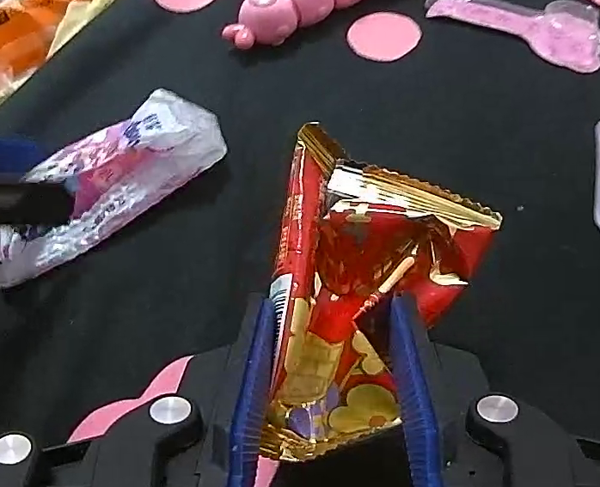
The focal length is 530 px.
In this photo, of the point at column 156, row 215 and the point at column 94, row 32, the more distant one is the point at column 94, row 32.
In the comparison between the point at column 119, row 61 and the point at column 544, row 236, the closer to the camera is the point at column 544, row 236.
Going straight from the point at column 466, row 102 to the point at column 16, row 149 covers 20.7 cm.
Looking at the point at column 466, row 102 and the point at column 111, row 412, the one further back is the point at column 466, row 102.
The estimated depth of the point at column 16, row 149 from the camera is 22.0 cm.
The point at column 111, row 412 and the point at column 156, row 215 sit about 8.1 cm from each other.
